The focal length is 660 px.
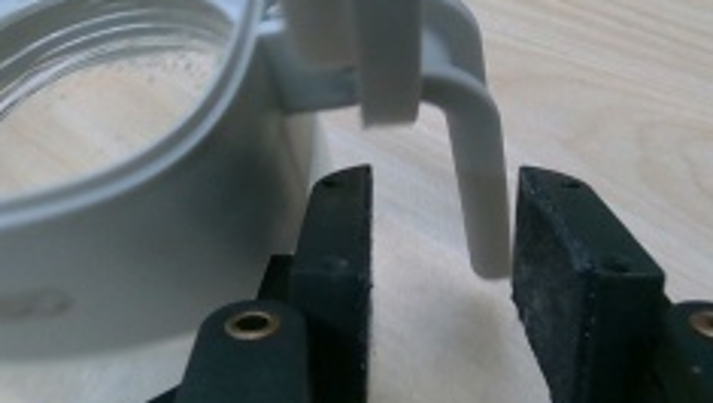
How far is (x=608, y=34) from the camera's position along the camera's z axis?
220 millimetres

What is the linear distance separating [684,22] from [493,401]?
148mm

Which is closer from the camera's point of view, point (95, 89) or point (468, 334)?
point (468, 334)

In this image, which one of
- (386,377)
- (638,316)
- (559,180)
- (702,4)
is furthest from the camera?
(702,4)

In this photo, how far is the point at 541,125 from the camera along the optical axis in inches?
7.92

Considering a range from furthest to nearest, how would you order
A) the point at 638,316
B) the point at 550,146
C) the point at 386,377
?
1. the point at 550,146
2. the point at 386,377
3. the point at 638,316

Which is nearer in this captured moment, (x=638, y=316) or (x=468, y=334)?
(x=638, y=316)

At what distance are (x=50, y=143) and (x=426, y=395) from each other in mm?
153

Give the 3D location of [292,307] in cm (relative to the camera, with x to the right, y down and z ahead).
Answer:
(-0.7, 1.2, 7.4)

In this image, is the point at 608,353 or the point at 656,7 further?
the point at 656,7

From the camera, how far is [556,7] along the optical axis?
0.759 ft

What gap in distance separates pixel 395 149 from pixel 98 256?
128 millimetres

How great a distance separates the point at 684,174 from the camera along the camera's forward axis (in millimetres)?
184

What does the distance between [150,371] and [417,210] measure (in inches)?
3.27

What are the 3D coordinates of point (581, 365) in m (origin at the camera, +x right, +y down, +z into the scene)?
(0.026, 0.019, 0.076)

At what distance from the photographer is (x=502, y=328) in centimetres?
16.6

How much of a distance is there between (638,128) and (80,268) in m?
0.166

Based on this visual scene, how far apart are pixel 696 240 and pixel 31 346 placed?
15.6cm

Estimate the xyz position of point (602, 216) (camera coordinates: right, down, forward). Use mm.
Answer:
(33, 2, 86)

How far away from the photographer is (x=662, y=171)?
18.5 centimetres

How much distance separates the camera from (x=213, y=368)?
0.211 ft

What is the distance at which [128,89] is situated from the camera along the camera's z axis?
0.778 feet

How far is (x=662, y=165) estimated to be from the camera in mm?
186
